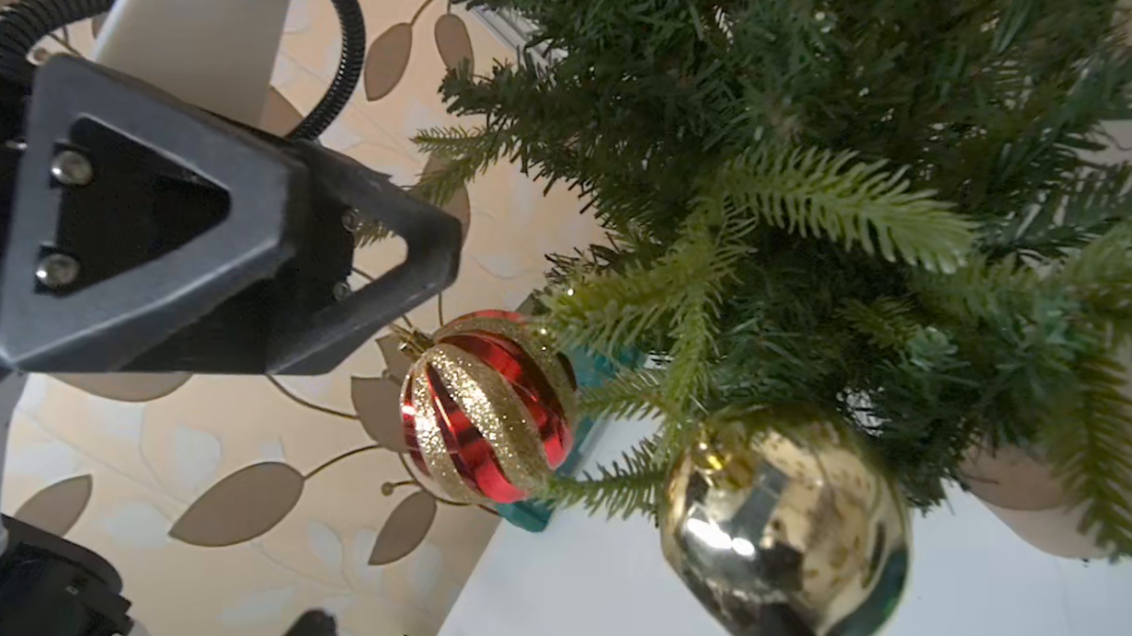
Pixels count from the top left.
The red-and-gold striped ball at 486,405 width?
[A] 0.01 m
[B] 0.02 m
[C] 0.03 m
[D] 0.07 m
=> [D]
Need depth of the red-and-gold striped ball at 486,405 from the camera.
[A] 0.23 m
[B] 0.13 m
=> [A]
